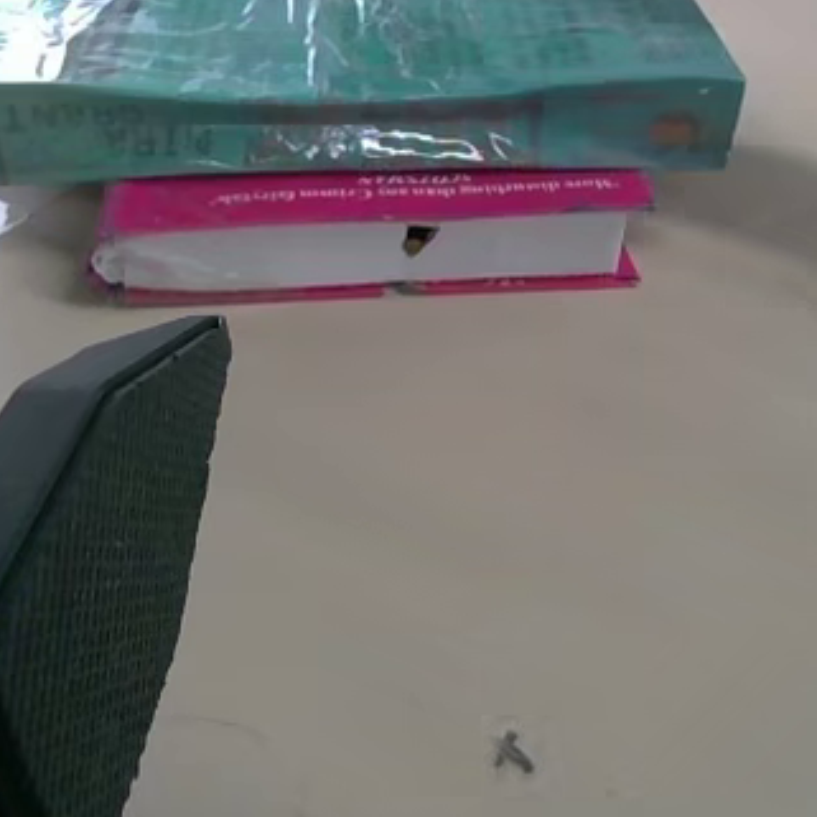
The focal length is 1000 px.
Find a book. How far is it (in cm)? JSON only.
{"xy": [263, 235], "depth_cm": 27.6}
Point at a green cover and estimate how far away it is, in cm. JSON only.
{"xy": [128, 36], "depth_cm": 28.9}
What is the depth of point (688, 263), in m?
0.31
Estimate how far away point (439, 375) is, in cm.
26.0
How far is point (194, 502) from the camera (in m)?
0.09
